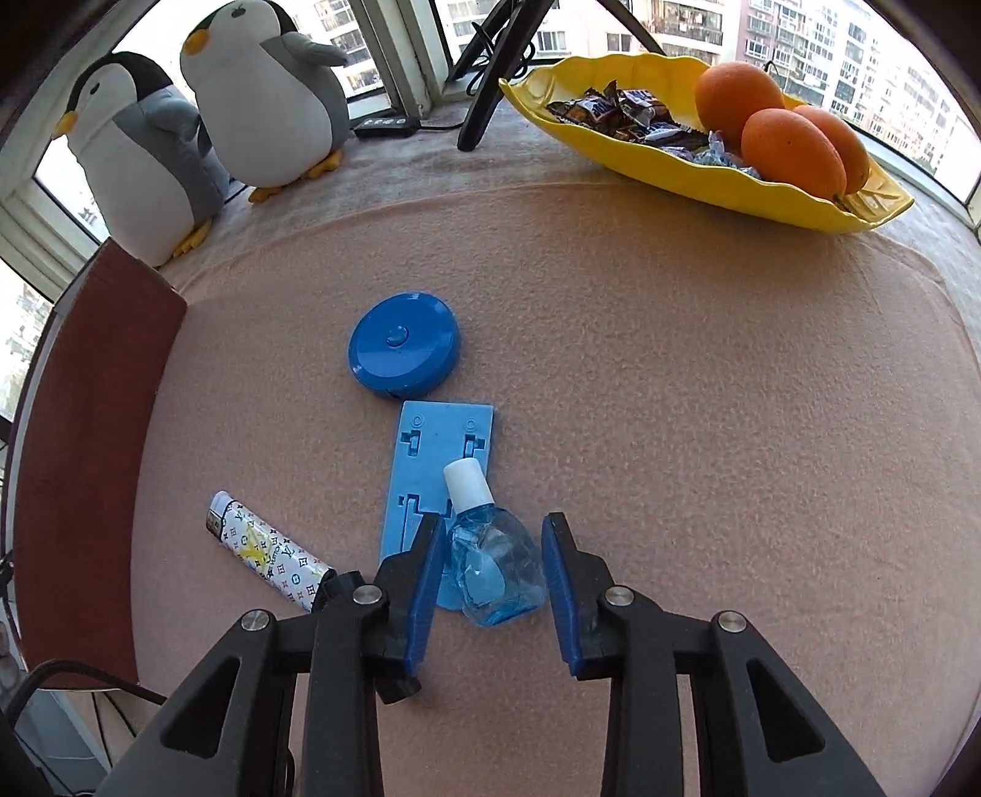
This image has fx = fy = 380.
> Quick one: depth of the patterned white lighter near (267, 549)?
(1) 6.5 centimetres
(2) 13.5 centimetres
(2)
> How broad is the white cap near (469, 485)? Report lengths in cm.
1.3 centimetres
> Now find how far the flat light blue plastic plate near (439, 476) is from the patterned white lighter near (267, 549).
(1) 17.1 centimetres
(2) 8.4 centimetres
(2)
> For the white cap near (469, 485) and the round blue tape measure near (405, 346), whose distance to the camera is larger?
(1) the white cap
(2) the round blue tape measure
(2)
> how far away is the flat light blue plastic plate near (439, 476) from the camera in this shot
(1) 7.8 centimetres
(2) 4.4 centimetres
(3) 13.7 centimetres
(3)
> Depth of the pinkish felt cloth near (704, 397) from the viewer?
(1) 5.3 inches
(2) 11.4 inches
(1)
